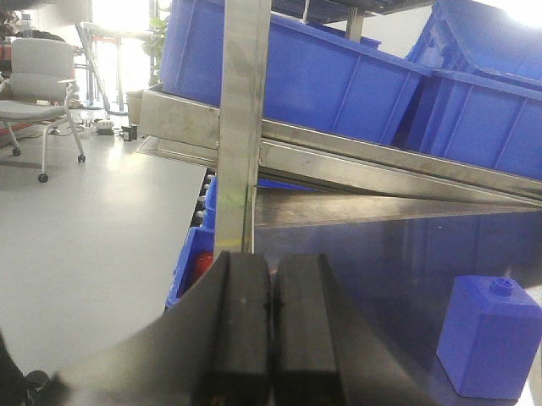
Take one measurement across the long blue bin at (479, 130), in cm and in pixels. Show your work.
Physical size ≈ 14.3 cm
Edge pixels: (472, 163), (492, 79)
Size in pixels = sqrt((492 - 472)^2 + (163 - 79)^2) = 86 px
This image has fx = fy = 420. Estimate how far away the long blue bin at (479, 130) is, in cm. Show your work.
Depth = focal length * physical size / size in pixels = 420 * 14.3 / 86 = 69.8 cm
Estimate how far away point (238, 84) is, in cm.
59.5
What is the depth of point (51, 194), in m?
2.240
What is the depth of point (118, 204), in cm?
222.3
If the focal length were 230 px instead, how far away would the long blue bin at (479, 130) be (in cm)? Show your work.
Depth = focal length * physical size / size in pixels = 230 * 14.3 / 86 = 38.2 cm
